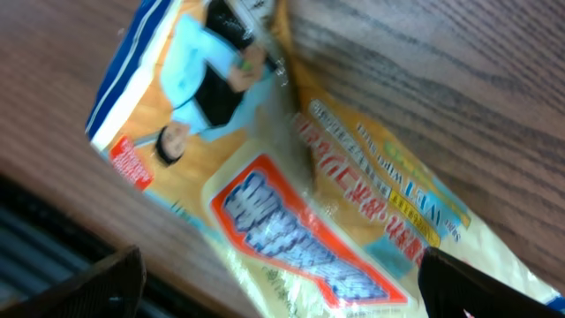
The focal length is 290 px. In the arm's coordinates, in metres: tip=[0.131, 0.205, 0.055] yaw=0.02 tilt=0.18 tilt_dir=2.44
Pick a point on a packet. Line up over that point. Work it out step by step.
Packet: at (301, 211)
Going straight down, the gripper lands at: (291, 210)
Error right in the image ~ 0.004 m
Error up in the image ~ 0.000 m
Image right, in the arm's axes = (cos(yaw), sin(yaw)) = (cos(0.02), sin(0.02)) = (1.000, 0.020)
Image up, in the arm's axes = (-sin(yaw), cos(yaw)) = (-0.020, 1.000)
Move = error right * image right + error up * image up = 0.004 * (1.000, 0.020) + 0.000 * (-0.020, 1.000) = (0.004, 0.000) m
Target = tip + move = (0.131, 0.205) + (0.004, 0.000) = (0.135, 0.205) m
Length of the move = sqrt(0.004**2 + 0.000**2) = 0.004 m
Lined up before the move (within 0.02 m)? 0.004 < 0.02, so yes
